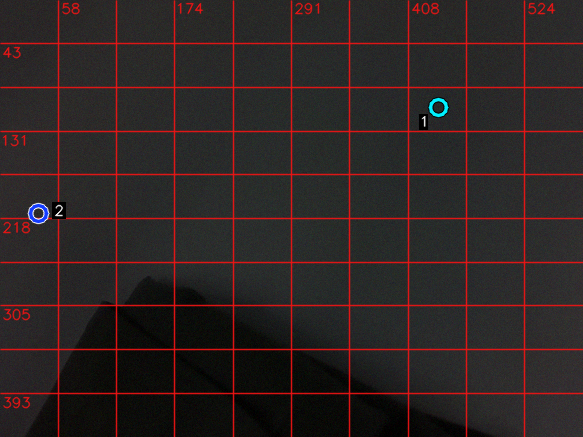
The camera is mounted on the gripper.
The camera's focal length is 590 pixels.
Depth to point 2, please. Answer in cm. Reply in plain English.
From where the picture was taken, point 2 is about 48 cm away.
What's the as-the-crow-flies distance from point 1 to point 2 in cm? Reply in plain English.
The 3D distance between point 1 and point 2 comes to 32 cm.
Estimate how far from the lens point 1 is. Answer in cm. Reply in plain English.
The depth at point 1 is 34 cm.
